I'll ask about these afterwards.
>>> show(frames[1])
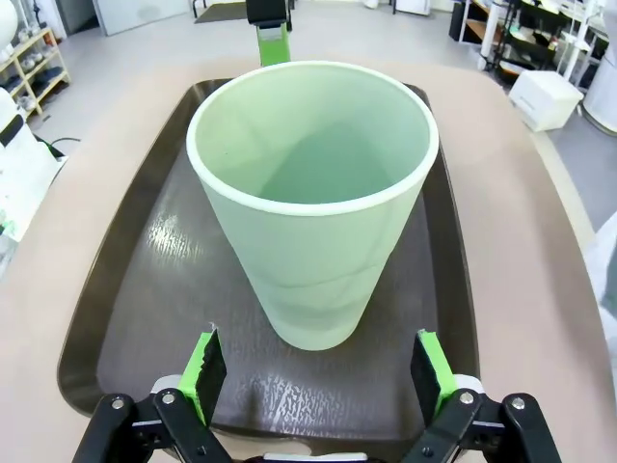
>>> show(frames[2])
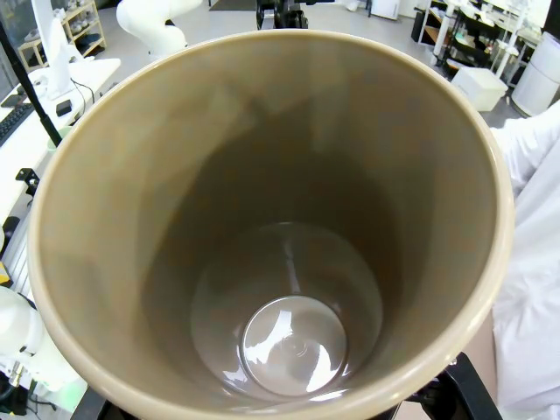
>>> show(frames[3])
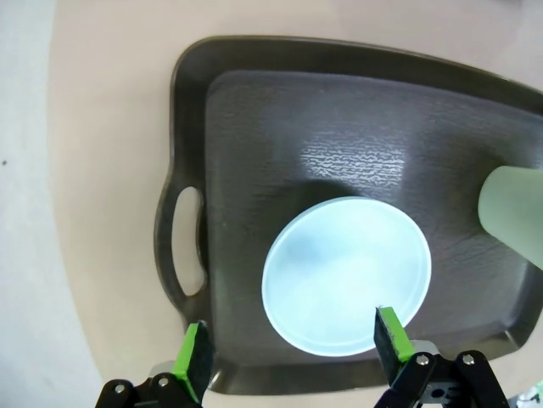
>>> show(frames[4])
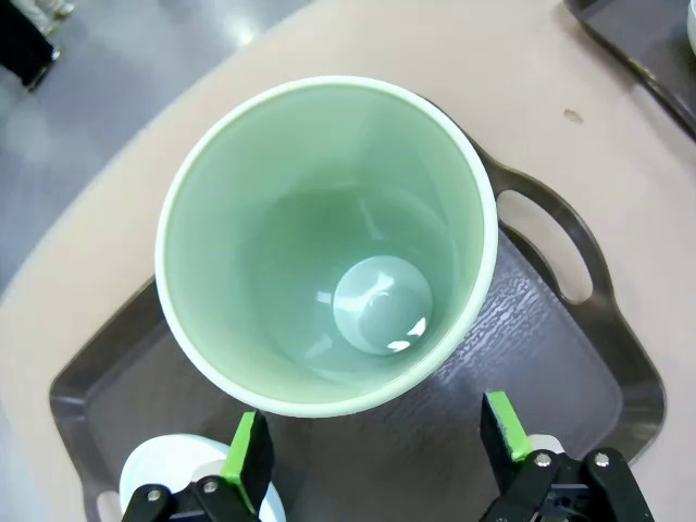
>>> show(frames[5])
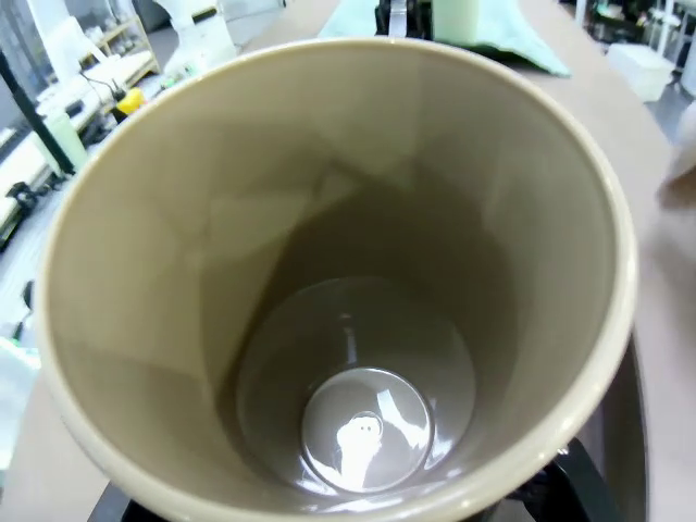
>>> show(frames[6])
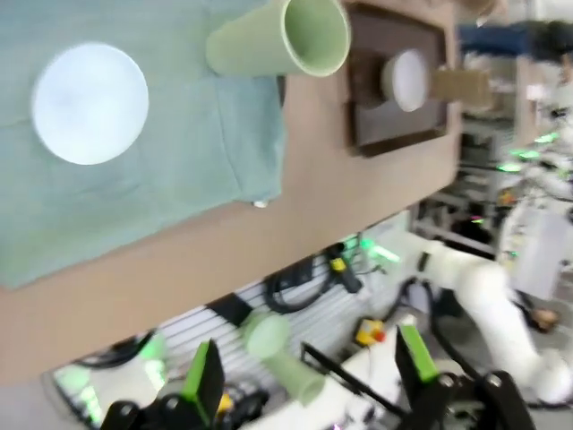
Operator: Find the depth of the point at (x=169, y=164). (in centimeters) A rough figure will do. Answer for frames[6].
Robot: 32 cm
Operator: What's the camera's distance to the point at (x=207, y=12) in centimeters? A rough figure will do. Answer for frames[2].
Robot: 323 cm
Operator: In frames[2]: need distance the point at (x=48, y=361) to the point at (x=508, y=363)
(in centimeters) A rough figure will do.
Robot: 77 cm
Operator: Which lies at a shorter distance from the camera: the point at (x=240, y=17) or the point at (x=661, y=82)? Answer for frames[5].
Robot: The point at (x=661, y=82)
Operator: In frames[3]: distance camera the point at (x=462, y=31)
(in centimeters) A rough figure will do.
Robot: 20 cm
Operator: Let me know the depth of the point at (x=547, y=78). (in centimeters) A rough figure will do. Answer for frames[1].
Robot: 164 cm
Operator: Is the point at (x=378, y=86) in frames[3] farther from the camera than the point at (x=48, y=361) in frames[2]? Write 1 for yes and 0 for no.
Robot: 0
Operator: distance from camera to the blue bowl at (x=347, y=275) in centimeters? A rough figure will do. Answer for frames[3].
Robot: 22 cm
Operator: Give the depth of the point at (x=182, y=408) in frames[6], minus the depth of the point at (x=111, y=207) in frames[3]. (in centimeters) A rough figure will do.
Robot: -12 cm
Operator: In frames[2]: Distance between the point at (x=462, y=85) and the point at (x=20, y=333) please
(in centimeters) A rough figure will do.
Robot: 290 cm
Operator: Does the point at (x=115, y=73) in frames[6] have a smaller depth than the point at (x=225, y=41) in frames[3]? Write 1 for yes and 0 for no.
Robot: 0
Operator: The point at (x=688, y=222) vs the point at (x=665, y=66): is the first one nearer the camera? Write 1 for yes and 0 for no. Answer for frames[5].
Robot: 1
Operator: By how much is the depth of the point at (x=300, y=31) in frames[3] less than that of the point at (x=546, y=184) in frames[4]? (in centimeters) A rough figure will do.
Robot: 6 cm
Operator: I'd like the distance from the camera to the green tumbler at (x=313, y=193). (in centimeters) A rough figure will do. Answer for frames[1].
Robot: 19 cm
